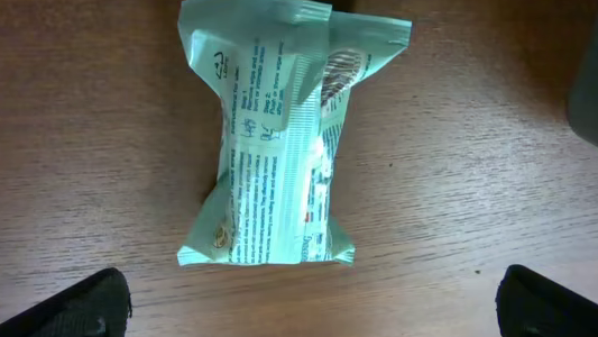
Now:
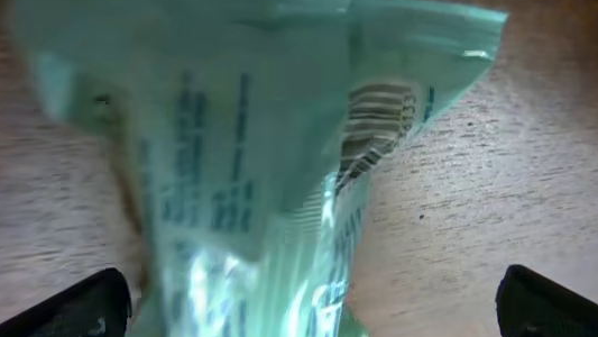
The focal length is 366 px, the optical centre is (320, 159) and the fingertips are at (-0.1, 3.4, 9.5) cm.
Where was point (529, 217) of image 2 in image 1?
[472, 174]
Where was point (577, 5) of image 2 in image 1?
[468, 22]
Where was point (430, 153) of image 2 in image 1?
[392, 116]
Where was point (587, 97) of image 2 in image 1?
[491, 81]
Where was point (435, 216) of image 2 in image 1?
[401, 165]
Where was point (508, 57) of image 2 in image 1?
[432, 54]
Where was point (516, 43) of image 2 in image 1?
[435, 45]
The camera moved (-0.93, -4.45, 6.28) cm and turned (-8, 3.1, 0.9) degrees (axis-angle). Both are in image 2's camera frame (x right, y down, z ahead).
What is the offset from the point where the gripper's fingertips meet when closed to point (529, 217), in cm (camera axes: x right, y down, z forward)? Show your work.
Match in image 1: (472, 174)
Lens distortion: small
With the camera's turn undone = (472, 174) rotated by (8, -3.1, -0.9) degrees = (450, 121)
Shift in y = 121 − 217 = -96 px
Pixels from centre = 121 − 159 = -38 px
Depth = (focal length × move down − pixels from centre × move ahead) ÷ shift = (366 × (-4.45) − (-38) × 6.28) ÷ (-96) = (-1628.7 − (-238.64)) ÷ (-96) = -1390.06 ÷ (-96) = 14.5 cm
Right of the camera = (x − centre x) × depth ÷ focal length = (529 − 320) × 14.5 ÷ 366 = 8.3 cm
Down from the camera = (y − centre y) × depth ÷ focal length = (217 − 159) × 14.5 ÷ 366 = 2.3 cm
Offset = (right, down, depth) − fingertips = (8.3, 2.3, 14.5) − (-0.1, 3.4, 9.5) = (8.4, -1.1, 5.0) cm
Between the fingers? no
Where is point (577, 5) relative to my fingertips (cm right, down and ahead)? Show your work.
Match in image 1: (468, 22)
Lens distortion: small
With the camera's turn undone = (468, 22) rotated by (8, -3.1, -0.9) degrees = (452, -39)
Shift in x = 452 − 577 = -125 px
Pixels from centre = 452 − 320 = 132 px
Depth = (focal length × move right − pixels from centre × move ahead) ÷ shift = (366 × (-0.93) − 132 × 6.28) ÷ (-125) = (-340.38 − 828.96) ÷ (-125) = -1169.34 ÷ (-125) = 9.4 cm
Right of the camera = (x − centre x) × depth ÷ focal length = (577 − 320) × 9.4 ÷ 366 = 6.6 cm
Down from the camera = (y − centre y) × depth ÷ focal length = (5 − 159) × 9.4 ÷ 366 = -4.0 cm
Offset = (right, down, depth) − fingertips = (6.6, -4.0, 9.4) − (-0.1, 3.4, 9.5) = (6.7, -7.4, -0.1) cm
Between the fingers? no
